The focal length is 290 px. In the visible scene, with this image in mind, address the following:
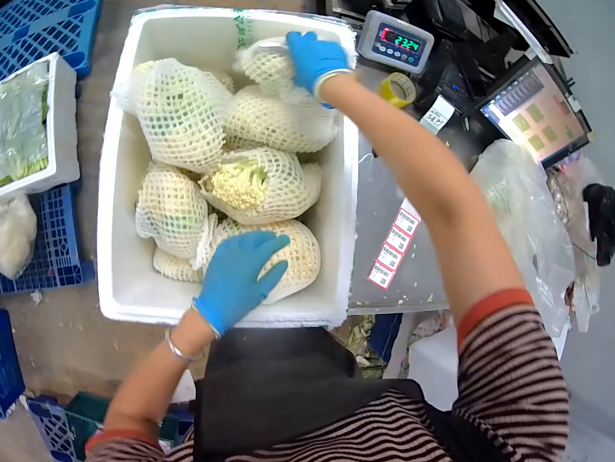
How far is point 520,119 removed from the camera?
0.66 metres

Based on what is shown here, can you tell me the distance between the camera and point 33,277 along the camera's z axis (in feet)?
3.13

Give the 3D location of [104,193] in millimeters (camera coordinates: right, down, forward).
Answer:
(-331, -66, 390)

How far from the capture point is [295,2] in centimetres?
80.7

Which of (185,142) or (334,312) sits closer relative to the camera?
(185,142)

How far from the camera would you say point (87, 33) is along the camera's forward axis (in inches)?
37.41

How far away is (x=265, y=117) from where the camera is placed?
478mm

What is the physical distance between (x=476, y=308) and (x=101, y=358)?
1726mm

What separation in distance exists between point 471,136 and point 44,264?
6.167 feet

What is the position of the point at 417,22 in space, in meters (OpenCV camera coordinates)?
(0.395, -0.680, 0.724)

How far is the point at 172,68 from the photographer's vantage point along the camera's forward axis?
38.5 cm

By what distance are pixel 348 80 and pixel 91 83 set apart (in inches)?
64.42

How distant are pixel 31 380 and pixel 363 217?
2068 millimetres

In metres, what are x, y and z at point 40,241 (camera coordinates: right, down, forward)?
(-1.256, 0.037, 0.944)

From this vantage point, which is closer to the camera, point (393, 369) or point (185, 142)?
point (185, 142)

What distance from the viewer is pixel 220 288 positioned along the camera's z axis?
338 millimetres

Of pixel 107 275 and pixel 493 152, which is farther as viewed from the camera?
pixel 493 152

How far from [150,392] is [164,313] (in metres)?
0.17

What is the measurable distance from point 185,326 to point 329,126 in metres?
0.40

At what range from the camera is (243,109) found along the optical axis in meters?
0.48

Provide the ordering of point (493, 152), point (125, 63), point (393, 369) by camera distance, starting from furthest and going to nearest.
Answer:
point (393, 369) → point (493, 152) → point (125, 63)

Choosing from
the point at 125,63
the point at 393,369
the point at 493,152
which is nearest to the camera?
the point at 125,63

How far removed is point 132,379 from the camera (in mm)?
298
